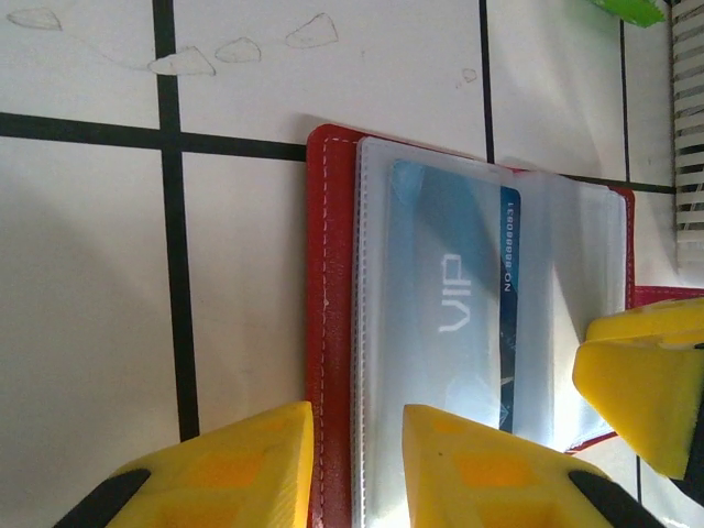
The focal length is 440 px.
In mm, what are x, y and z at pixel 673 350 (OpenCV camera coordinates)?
(79, 20, 105)

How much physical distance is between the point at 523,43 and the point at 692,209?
0.139 metres

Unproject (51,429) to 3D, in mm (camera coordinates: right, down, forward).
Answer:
(-52, 28, 74)

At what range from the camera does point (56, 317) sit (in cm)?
7.5

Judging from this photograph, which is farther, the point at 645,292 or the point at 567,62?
the point at 645,292

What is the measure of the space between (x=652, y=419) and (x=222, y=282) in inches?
4.36

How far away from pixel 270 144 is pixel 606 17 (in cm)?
17.8

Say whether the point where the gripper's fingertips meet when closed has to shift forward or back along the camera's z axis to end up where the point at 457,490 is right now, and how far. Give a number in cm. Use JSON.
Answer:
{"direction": "back", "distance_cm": 3.5}

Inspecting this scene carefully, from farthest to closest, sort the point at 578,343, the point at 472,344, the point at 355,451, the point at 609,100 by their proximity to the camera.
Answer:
the point at 609,100 > the point at 578,343 > the point at 472,344 > the point at 355,451

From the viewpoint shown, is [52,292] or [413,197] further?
[413,197]

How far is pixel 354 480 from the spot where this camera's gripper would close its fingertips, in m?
0.016

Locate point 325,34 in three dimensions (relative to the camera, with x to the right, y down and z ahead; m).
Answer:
(-0.006, -0.057, 0.106)

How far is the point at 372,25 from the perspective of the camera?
0.115 metres

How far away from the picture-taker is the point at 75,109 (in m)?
0.077

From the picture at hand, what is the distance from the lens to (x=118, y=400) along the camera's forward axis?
0.080 m

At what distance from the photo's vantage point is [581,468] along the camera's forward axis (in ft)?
0.211

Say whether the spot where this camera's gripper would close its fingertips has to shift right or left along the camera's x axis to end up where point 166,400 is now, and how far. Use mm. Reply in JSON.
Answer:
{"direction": "left", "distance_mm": 37}

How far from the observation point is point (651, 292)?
0.680ft

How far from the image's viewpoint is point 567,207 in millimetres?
153

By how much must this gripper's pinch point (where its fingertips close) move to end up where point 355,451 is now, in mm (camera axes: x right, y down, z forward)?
(0, 8, 5)

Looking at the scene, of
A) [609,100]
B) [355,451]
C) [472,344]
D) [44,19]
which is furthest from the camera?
[609,100]

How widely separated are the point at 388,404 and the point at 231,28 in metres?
0.090

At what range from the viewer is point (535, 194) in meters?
0.141

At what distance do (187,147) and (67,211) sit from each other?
2.5 cm

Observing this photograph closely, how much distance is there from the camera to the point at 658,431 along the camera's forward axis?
0.107m

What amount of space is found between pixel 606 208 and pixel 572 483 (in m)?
0.138

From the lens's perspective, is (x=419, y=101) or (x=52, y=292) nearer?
(x=52, y=292)
